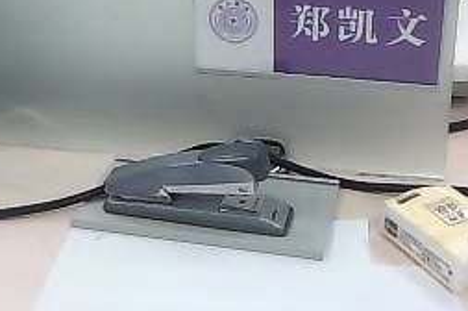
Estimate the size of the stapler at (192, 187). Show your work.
True size ~ 11.2 cm
Edge pixels: (104, 187), (258, 187)
Size in pixels = 258 - 104 = 154 px
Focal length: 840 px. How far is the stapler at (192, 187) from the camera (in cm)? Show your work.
Distance = focal length * true size / size in pixels = 840 * 11.2 / 154 = 61.1 cm
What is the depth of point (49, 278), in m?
0.549
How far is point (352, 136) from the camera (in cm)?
64.0
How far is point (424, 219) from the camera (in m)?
0.549
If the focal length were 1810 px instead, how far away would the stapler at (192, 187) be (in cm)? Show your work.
Distance = focal length * true size / size in pixels = 1810 * 11.2 / 154 = 131.6 cm
